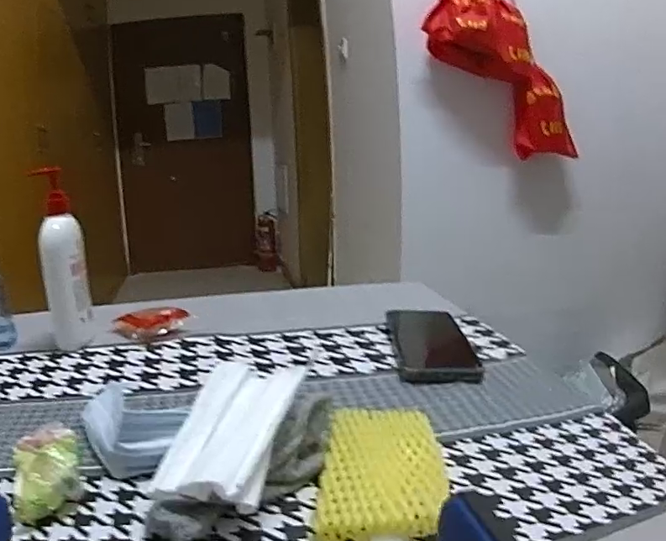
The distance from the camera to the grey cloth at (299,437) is 28.9 cm.
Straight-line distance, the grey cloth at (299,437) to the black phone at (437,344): 23.8 cm.
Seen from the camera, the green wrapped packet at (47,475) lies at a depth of 24.3 cm.
